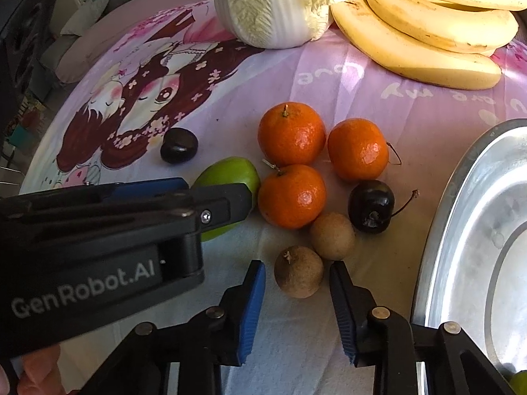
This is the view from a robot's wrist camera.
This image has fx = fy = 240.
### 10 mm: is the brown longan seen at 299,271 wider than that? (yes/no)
yes

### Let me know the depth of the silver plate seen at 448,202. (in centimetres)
9

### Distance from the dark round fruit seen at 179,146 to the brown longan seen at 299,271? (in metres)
0.12

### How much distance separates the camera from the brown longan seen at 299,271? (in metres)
0.11

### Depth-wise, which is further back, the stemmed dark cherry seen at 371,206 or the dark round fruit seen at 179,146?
dark round fruit

